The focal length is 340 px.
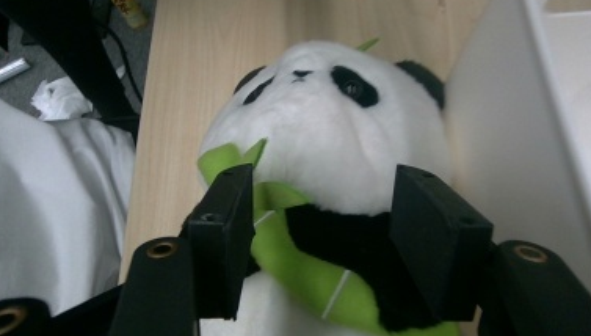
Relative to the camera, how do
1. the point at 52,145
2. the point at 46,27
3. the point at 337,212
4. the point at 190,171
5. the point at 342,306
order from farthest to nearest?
the point at 46,27 > the point at 52,145 > the point at 190,171 > the point at 337,212 > the point at 342,306

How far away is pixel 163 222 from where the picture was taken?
247mm

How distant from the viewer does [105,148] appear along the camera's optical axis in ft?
1.222

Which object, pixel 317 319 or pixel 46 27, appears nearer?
pixel 317 319

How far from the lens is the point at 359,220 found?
14.7 cm

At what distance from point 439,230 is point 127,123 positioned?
19.28 inches

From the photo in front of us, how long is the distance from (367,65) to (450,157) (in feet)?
0.214

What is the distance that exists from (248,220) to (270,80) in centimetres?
9.7

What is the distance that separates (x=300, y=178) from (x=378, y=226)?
1.55 inches

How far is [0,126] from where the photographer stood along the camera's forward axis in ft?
1.040

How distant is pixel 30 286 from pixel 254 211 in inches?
10.52

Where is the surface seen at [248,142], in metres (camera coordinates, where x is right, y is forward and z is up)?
(-0.021, 0.150, 0.011)

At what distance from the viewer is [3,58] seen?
1.143 metres

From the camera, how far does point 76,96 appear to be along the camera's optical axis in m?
1.047

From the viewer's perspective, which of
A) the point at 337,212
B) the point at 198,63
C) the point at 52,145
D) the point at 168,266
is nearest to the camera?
the point at 168,266

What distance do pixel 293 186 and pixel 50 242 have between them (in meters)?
0.281

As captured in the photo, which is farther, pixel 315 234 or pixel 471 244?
pixel 315 234

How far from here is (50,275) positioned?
0.976 feet

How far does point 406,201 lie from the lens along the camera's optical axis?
92mm

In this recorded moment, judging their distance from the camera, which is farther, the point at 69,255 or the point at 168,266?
the point at 69,255

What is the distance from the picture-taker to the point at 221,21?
0.307 meters

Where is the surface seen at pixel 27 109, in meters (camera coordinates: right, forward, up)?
(-0.870, 1.080, 0.191)

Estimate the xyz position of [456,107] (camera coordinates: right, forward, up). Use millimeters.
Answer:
(88, 186, 33)
